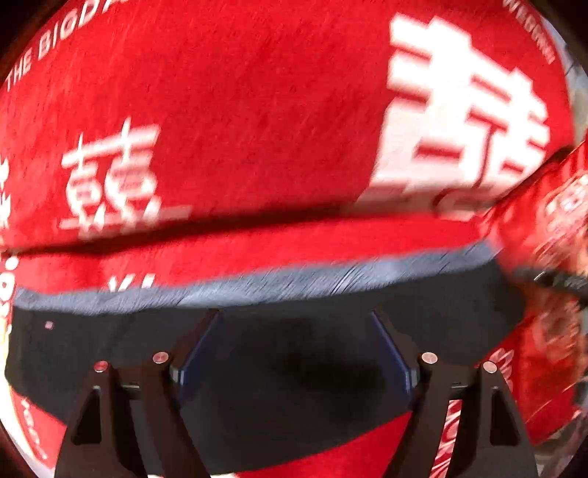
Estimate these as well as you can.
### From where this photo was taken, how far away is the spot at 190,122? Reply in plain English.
The estimated depth of the spot at 190,122 from the camera is 6.2 inches.

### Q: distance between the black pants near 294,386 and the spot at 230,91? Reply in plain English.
The distance separating the black pants near 294,386 and the spot at 230,91 is roughly 10.3 inches.

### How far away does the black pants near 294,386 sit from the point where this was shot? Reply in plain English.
Along the camera's viewing axis, the black pants near 294,386 is 7.1 inches out.

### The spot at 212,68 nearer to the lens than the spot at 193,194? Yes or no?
Yes.

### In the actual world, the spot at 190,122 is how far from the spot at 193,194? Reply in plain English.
The actual distance between the spot at 190,122 and the spot at 193,194 is close to 2.8 inches.

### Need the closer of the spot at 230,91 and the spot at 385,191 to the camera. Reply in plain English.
Between the spot at 230,91 and the spot at 385,191, the lens is nearest to the spot at 230,91.

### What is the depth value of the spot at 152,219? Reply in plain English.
The range from the camera to the spot at 152,219 is 8.3 inches.

